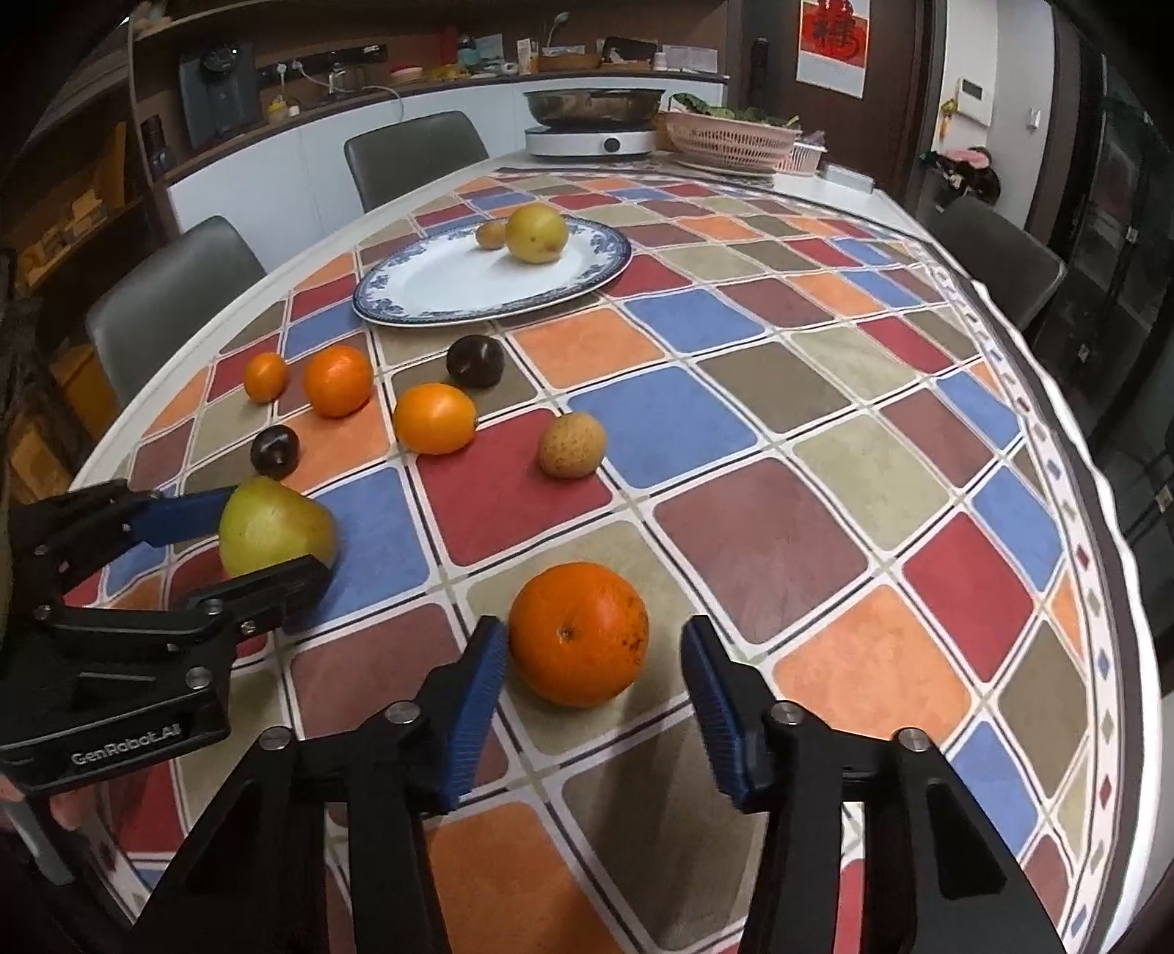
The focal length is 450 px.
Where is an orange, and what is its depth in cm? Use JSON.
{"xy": [577, 621], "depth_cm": 11.4}
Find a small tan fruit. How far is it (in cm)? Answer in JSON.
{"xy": [572, 445], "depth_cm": 17.0}
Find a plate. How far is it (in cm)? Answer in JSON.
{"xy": [442, 279], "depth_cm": 31.1}
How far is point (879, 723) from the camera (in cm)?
11.9
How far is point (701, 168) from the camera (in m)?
0.588
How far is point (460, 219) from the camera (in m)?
0.426
